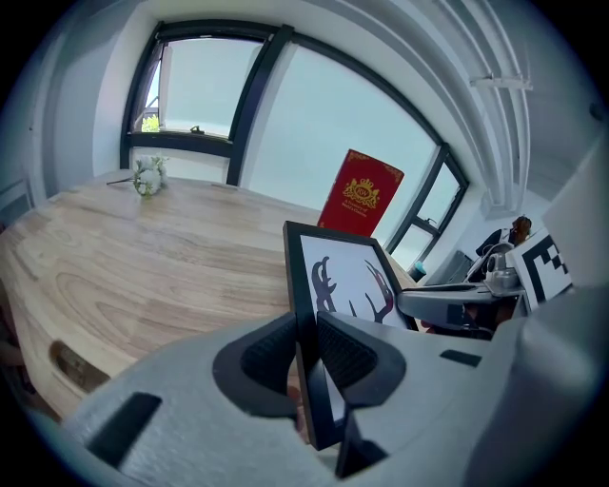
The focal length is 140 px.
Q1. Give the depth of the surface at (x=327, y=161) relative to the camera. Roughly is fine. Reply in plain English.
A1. Maybe 940 millimeters.

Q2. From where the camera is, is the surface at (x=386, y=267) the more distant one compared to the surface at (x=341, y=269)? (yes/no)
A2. Yes.

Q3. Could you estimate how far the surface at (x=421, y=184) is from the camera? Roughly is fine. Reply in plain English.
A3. I'd say 1167 millimeters.

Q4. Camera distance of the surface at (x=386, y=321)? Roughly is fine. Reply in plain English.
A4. The surface at (x=386, y=321) sits about 133 millimeters away.

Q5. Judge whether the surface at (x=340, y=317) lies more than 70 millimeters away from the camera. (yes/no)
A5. Yes.

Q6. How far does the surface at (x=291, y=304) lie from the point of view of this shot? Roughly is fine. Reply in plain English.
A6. Its depth is about 117 millimeters.

